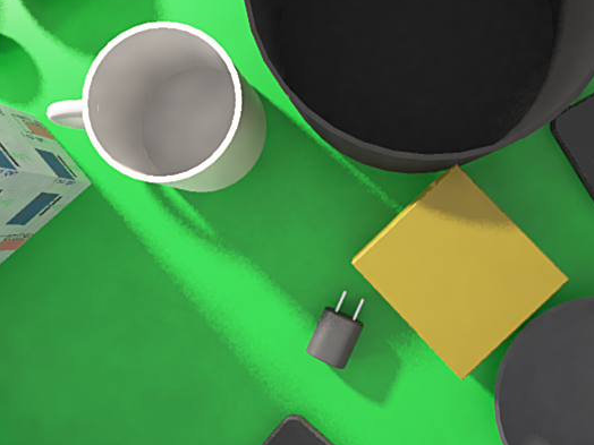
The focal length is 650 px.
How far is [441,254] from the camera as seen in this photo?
1.165 ft

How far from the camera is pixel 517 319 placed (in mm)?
351

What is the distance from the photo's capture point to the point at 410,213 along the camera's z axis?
357 millimetres

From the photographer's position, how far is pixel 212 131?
454 mm

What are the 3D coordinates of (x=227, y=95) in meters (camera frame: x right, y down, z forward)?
(-0.049, -0.089, 0.454)

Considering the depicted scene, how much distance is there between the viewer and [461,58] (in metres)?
0.437

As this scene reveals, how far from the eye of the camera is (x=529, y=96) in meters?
0.433

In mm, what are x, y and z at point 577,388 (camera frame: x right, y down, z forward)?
(186, 110, 428)

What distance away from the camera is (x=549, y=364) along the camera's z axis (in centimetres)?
43.0

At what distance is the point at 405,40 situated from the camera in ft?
1.448

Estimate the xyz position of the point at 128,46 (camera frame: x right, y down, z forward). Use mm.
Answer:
(-98, -103, 381)

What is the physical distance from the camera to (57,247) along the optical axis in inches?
18.45
